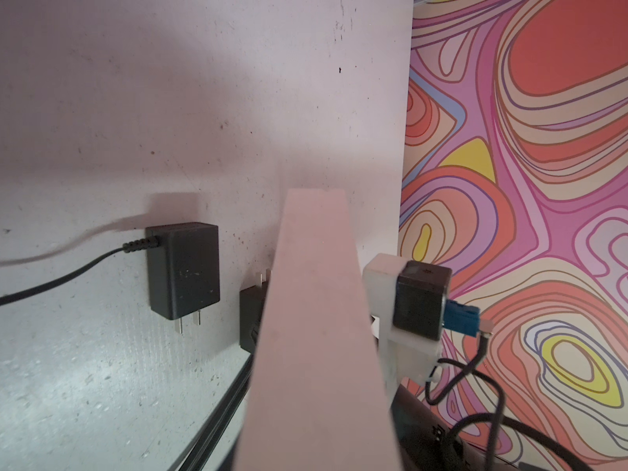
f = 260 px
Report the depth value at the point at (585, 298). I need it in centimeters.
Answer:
50.6 centimeters.
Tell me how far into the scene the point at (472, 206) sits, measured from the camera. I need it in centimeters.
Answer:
58.3 centimeters.
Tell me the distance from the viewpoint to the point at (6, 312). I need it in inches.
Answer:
4.5 inches.
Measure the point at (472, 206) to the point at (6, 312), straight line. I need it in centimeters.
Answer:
68.1 centimeters.
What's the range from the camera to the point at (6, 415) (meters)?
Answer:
0.119 meters.
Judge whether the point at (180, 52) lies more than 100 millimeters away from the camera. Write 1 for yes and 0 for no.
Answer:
1
